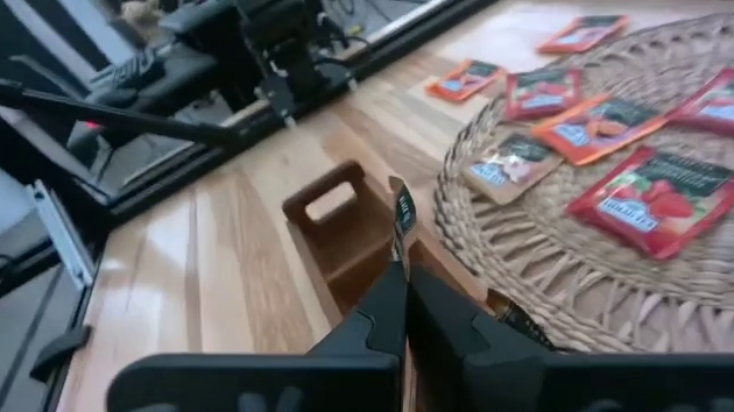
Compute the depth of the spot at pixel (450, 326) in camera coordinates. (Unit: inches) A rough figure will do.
I'd estimate 3 inches.
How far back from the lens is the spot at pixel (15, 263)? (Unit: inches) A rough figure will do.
About 21 inches from the camera.
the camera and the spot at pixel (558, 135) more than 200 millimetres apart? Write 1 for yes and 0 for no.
1
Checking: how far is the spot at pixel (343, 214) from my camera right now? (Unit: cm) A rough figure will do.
The depth is 31 centimetres.
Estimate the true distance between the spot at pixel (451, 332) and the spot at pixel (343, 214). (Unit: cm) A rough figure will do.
Straight line: 24 centimetres.
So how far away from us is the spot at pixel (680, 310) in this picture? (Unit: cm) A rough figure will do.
Somewhere near 19 centimetres.
